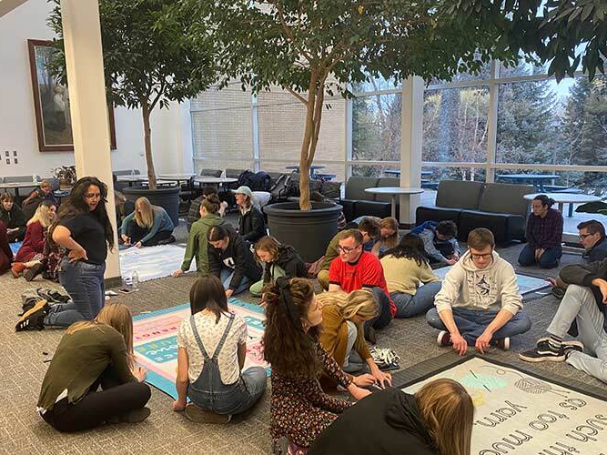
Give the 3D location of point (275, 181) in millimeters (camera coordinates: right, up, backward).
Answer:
(-575, 936, -11366)

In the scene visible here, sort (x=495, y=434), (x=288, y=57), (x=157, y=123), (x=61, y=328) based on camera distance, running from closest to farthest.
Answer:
(x=495, y=434) < (x=61, y=328) < (x=288, y=57) < (x=157, y=123)

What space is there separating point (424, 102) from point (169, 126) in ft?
25.6

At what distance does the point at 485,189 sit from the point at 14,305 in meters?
6.52

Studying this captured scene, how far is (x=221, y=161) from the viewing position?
14.3m

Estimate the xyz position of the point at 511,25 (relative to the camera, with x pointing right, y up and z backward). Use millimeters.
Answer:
(1151, 1119, -3110)

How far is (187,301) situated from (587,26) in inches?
159

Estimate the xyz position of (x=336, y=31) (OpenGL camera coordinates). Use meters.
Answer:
(0.31, 1.88, -5.36)

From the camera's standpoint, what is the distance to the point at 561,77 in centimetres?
318

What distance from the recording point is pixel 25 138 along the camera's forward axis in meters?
12.5

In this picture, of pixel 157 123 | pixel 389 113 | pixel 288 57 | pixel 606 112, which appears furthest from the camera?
pixel 157 123

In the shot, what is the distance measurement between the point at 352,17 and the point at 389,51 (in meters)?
0.94

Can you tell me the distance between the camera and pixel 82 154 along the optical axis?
5.59m

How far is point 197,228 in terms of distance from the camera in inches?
230

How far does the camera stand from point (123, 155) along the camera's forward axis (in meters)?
14.1

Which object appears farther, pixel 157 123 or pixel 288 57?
pixel 157 123

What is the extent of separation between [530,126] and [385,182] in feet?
8.30

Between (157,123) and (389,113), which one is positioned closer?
(389,113)

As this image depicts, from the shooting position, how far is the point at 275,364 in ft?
8.35

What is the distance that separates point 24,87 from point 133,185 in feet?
10.7

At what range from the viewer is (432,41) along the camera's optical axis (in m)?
5.48

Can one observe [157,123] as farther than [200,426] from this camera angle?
Yes

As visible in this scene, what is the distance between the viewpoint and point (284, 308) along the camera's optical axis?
2.55 m
